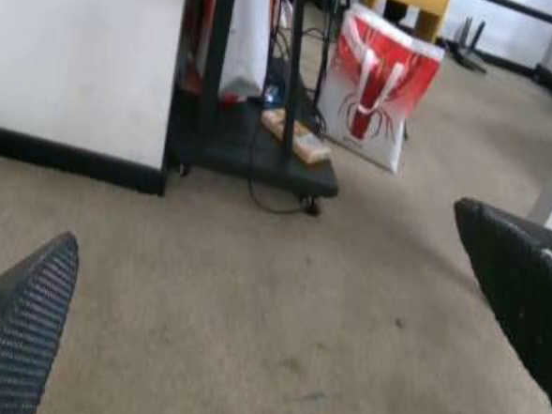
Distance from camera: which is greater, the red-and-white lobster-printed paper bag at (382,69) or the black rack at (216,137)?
Looks like the red-and-white lobster-printed paper bag.
